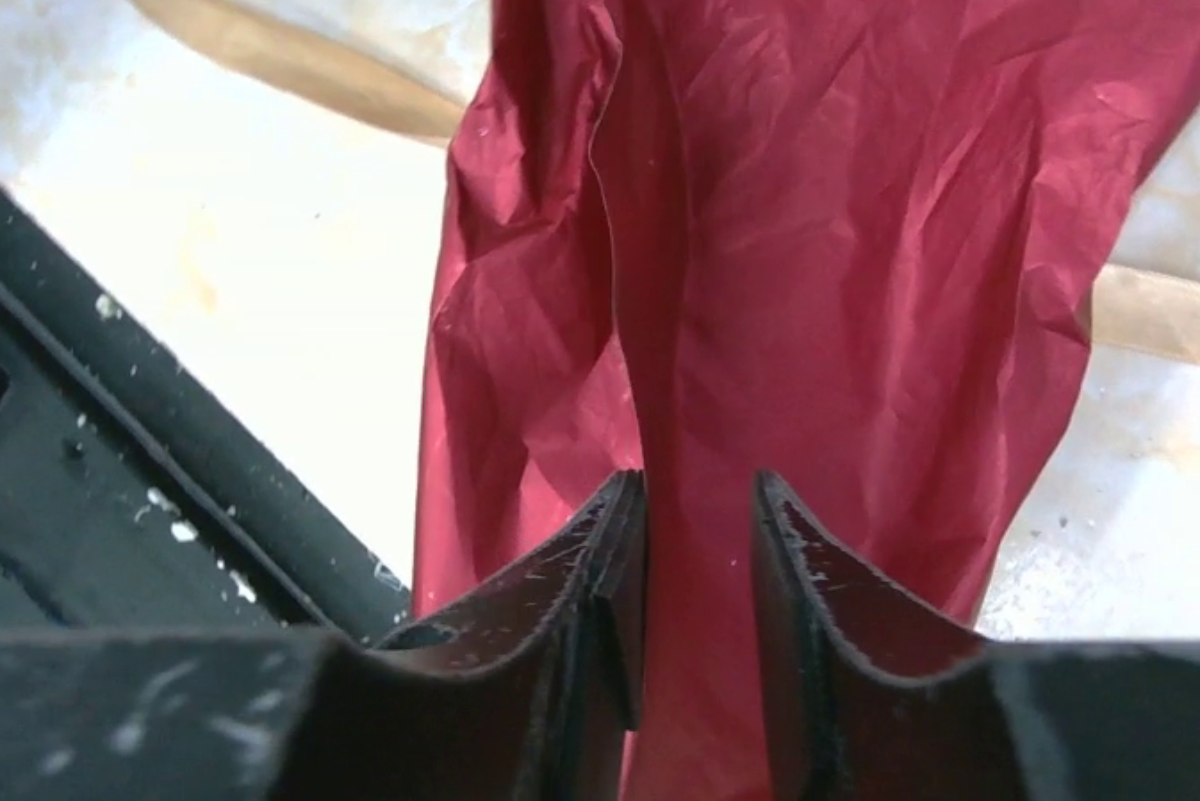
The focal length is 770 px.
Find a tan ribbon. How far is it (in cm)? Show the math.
Location: (307, 65)
Opposite edges: (248, 76), (272, 17)
Apparent size = sqrt((272 - 248)^2 + (76 - 17)^2) = 64 px
True size: about 2.4 cm
Depth = focal length * true size / apparent size = 770 * 2.4 / 64 = 28.9 cm
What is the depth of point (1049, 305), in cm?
19.8
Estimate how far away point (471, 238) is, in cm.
21.3
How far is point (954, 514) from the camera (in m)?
0.20
